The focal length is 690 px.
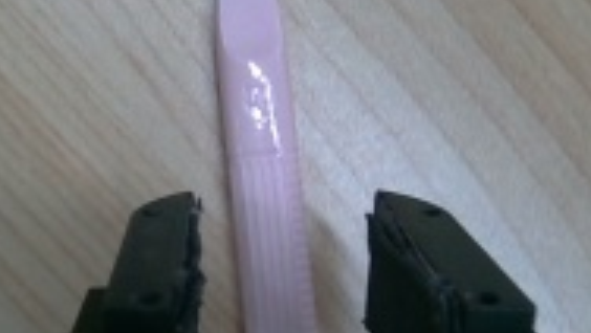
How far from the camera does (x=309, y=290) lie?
127 millimetres

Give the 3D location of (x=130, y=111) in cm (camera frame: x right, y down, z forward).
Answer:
(-3.1, -1.0, 12.7)

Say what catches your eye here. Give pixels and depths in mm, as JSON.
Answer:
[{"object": "pink handle", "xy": [268, 149], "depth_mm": 129}]

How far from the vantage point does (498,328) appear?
0.242 feet

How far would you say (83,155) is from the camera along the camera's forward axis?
0.125 metres

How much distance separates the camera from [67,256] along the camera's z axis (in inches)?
4.80

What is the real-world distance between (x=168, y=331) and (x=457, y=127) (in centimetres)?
8.2

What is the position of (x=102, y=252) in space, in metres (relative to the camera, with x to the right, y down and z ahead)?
(-0.036, 0.016, 0.123)

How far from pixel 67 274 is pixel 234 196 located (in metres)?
0.034

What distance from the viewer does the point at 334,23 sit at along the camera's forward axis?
0.442 ft

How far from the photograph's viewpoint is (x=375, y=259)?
0.315 ft

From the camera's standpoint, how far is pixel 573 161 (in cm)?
13.8

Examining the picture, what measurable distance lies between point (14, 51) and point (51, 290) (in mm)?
45

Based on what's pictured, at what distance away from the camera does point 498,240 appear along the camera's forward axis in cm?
13.4

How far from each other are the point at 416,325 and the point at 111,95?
7.4 cm

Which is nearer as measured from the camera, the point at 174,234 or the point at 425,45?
the point at 174,234

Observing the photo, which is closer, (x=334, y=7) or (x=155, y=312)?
(x=155, y=312)
